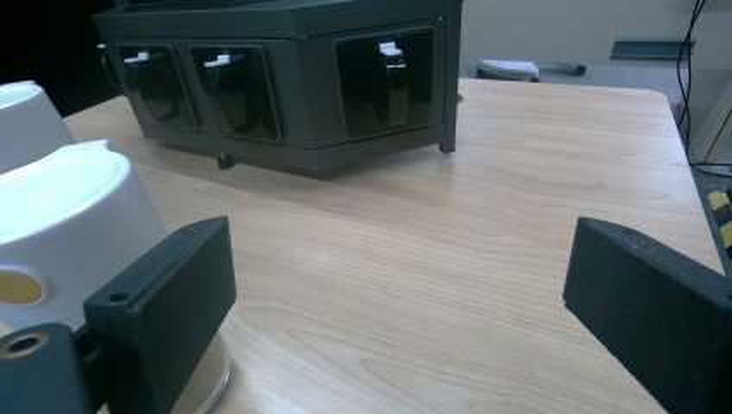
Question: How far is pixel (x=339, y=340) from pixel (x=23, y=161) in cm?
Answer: 21.6 cm.

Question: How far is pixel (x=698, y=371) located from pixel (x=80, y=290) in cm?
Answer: 16.4 cm.

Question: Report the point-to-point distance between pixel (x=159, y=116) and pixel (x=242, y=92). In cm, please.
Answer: 13.2 cm.

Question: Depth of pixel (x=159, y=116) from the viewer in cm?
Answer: 38.9 cm.

